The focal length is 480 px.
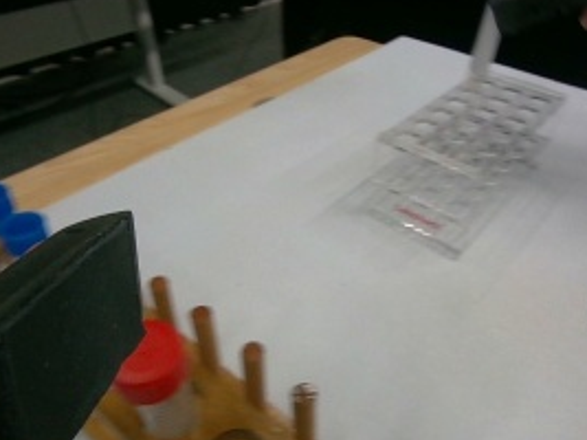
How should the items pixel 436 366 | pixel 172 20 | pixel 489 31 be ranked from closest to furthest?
pixel 436 366 → pixel 489 31 → pixel 172 20

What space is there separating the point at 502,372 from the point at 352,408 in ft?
0.29

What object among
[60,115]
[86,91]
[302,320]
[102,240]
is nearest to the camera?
[102,240]

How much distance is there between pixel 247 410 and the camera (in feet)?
0.55

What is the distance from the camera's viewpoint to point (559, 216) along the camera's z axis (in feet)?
1.21

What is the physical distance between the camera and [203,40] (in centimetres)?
229.5

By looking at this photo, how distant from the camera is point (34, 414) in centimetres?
6.4

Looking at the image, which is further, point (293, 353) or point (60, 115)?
point (60, 115)

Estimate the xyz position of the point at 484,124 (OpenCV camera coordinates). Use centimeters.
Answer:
(14.3, -7.1, 34.5)

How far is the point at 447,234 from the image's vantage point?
14.00 inches

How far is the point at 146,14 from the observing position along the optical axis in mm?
1675

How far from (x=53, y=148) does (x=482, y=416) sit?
64.70 inches

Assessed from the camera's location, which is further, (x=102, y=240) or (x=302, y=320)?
(x=302, y=320)

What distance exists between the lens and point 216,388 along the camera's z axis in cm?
17.5

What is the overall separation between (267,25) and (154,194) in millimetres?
2271

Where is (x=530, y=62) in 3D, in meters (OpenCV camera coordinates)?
(0.512, -0.339, 0.989)

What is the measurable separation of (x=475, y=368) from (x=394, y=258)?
9.7cm

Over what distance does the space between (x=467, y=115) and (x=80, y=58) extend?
209.1cm

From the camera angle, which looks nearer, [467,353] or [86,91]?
[467,353]

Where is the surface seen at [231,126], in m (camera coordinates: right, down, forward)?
(-0.061, -0.094, 0.483)

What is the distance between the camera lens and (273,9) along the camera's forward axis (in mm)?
2651

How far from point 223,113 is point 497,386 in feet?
1.33

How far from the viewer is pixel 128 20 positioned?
171.0 centimetres
